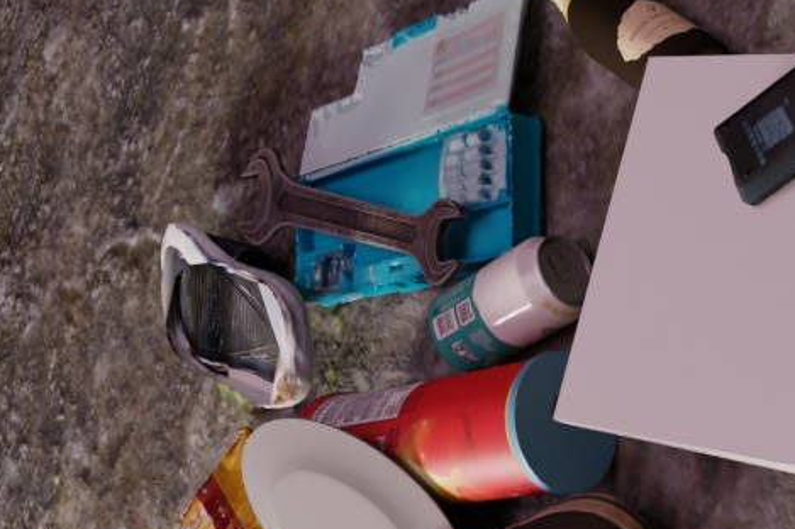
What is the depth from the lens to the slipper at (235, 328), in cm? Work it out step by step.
Edges: (169, 225), (301, 401)
Physical span across the view ≈ 16.2 cm
Span in the image = √((301 − 169)² + (401 − 225)²) = 220 px
Focal length ≈ 1560 px
Distance = focal length × physical span / span in the image = 1560 × 16.2 / 220 = 114.9 cm
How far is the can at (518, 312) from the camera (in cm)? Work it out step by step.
Edges: (434, 345), (590, 259)
Physical span across the view ≈ 10.6 cm
Span in the image = √((590 − 434)² + (345 − 259)²) = 178 px
Distance = focal length × physical span / span in the image = 1560 × 10.6 / 178 = 92.9 cm
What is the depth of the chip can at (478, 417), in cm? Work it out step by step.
Edges: (300, 415), (567, 363)
Physical span across the view ≈ 16.5 cm
Span in the image = √((567 − 300)² + (415 − 363)²) = 272 px
Distance = focal length × physical span / span in the image = 1560 × 16.5 / 272 = 94.6 cm
